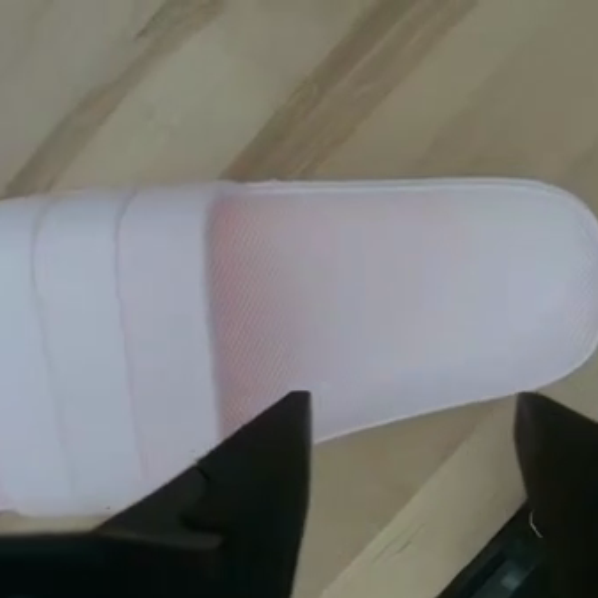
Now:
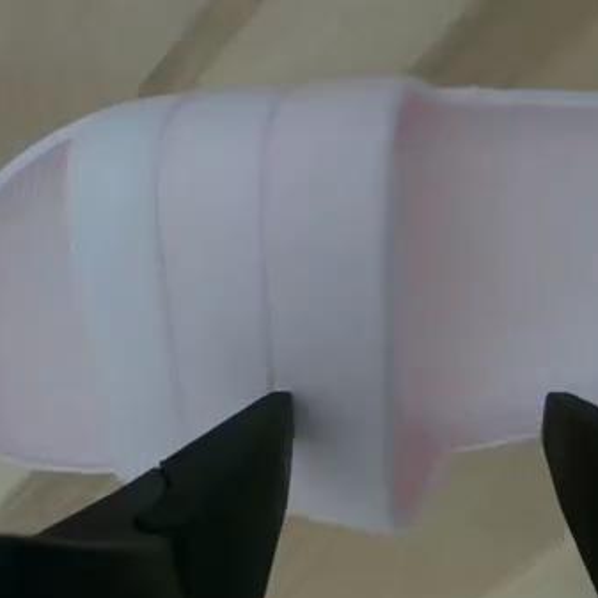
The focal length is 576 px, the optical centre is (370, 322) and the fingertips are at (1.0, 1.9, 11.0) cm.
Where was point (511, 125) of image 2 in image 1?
[303, 206]
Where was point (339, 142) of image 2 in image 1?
[168, 233]
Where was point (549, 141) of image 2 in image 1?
[331, 217]
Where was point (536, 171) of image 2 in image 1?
[325, 238]
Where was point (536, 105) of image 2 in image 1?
[319, 192]
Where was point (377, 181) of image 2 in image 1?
[196, 259]
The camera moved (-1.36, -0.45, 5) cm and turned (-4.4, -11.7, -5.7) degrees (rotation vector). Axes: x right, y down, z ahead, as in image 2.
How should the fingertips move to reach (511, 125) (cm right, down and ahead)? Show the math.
In image 1: (303, 206)
Lens distortion: small
Corrected for the turn = (303, 206) rotated by (4.4, 11.7, 5.7) degrees = (435, 159)
Disparity in x = 435 - 511 = -76 px
Pixels from centre = 435 - 370 = 65 px
Depth = (focal length * move right - pixels from centre * move ahead) / disparity = (576 * (-1.36) - 65 * 5) / (-76) = (-783.36 - 325) / (-76) = -1108.36 / (-76) = 14.6 cm
Right of the camera = (x - centre x) * depth / focal length = (511 - 370) * 14.6 / 576 = 3.6 cm
Down from the camera = (y - centre y) * depth / focal length = (125 - 322) * 14.6 / 576 = -5.0 cm
From the fingertips = (right, down, depth) - fingertips = (3.6, -5.0, 14.6) - (1.0, 1.9, 11.0) = (2.6, -6.9, 3.6) cm
Between the fingers? no
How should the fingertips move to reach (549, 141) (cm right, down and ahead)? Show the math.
In image 1: (331, 217)
Lens distortion: small
Corrected for the turn = (331, 217) rotated by (4.4, 11.7, 5.7) degrees = (463, 172)
Disparity in x = 463 - 549 = -86 px
Pixels from centre = 463 - 370 = 93 px
Depth = (focal length * move right - pixels from centre * move ahead) / disparity = (576 * (-1.36) - 93 * 5) / (-86) = (-783.36 - 465) / (-86) = -1248.36 / (-86) = 14.5 cm
Right of the camera = (x - centre x) * depth / focal length = (549 - 370) * 14.5 / 576 = 4.5 cm
Down from the camera = (y - centre y) * depth / focal length = (141 - 322) * 14.5 / 576 = -4.6 cm
From the fingertips = (right, down, depth) - fingertips = (4.5, -4.6, 14.5) - (1.0, 1.9, 11.0) = (3.5, -6.5, 3.5) cm
Between the fingers? no
